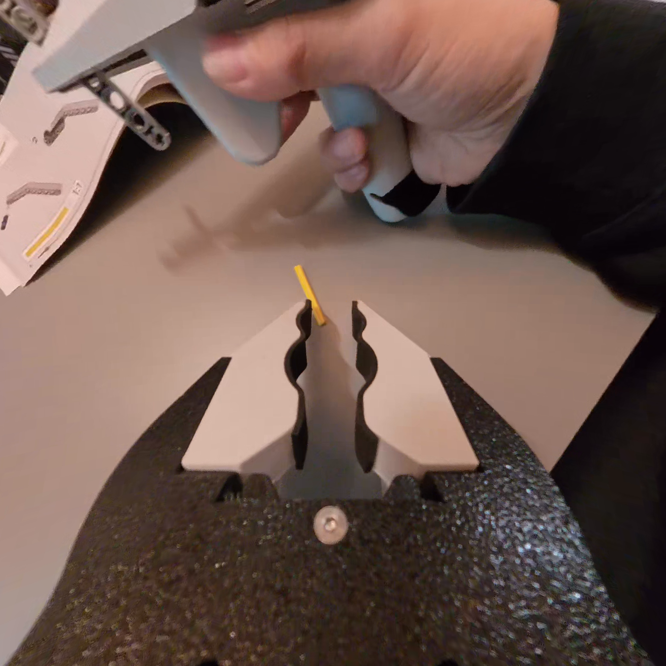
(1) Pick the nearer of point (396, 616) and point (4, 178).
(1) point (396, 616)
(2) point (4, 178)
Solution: (1)
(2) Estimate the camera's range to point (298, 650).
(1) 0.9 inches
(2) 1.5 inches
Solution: (2)
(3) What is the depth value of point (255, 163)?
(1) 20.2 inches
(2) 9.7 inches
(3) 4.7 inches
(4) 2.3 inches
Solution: (3)
